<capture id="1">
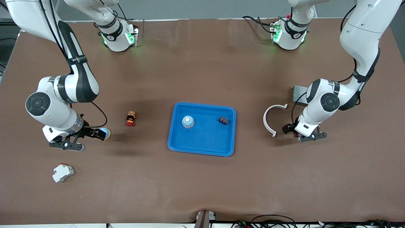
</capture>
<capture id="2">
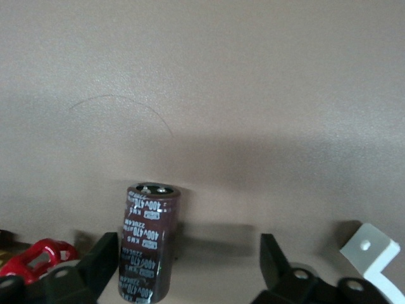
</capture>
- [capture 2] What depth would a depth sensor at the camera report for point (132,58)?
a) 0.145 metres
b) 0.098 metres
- a
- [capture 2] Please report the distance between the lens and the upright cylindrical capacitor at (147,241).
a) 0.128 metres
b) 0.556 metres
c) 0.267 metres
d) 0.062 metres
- a
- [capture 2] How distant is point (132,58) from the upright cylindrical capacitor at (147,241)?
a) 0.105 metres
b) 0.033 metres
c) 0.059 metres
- a
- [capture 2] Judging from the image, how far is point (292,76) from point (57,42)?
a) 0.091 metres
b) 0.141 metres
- b
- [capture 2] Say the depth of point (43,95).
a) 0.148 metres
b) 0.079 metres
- a
